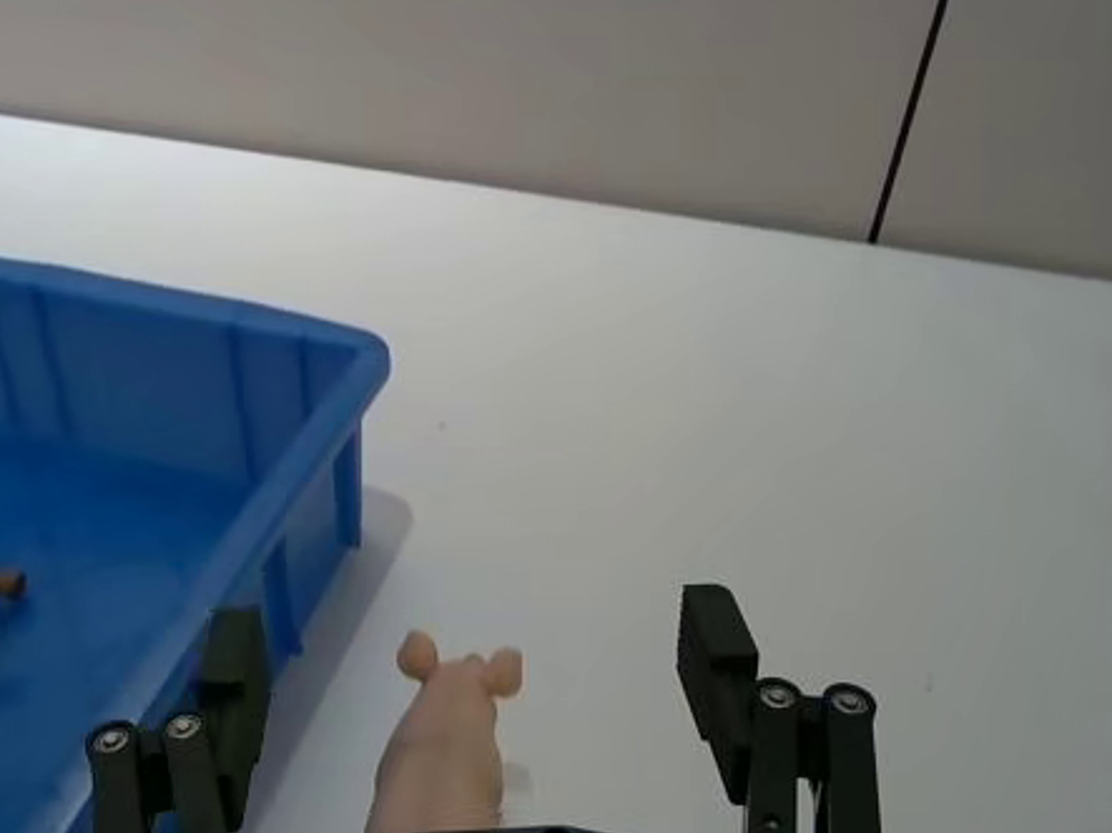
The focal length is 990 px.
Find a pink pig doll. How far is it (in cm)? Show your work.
Pixel: (445, 756)
Endpoints: (389, 737), (503, 758)
Apparent size = √((503 - 389)² + (758 - 737)²) = 116 px
Actual size ≈ 2.6 cm
Depth = focal length · actual size / apparent size = 990 · 2.6 / 116 = 22.2 cm
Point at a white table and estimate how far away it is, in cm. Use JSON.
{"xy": [852, 422], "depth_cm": 39.5}
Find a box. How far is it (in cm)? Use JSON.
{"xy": [151, 299], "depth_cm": 32.3}
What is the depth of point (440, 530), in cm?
34.1
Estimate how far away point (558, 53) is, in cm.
52.3
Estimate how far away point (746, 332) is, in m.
0.446
